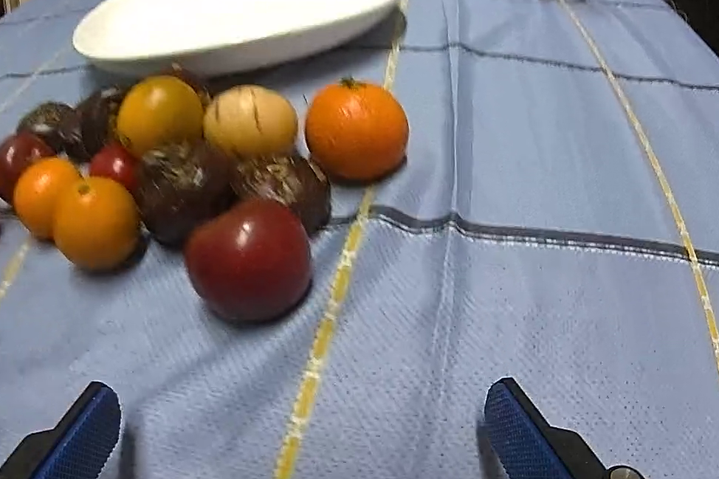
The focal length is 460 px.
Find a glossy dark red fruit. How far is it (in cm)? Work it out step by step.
Location: (246, 257)
Edges: (199, 294), (305, 233)
Size in pixels = √((305 − 199)² + (294 − 233)²) = 122 px
True size ≈ 3.8 cm
Distance from the camera = focal length × true size / size in pixels = 460 × 3.8 / 122 = 14.3 cm
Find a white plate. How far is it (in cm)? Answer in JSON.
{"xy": [258, 8], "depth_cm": 33.9}
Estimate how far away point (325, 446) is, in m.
0.124
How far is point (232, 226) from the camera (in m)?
0.136
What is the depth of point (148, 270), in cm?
17.6
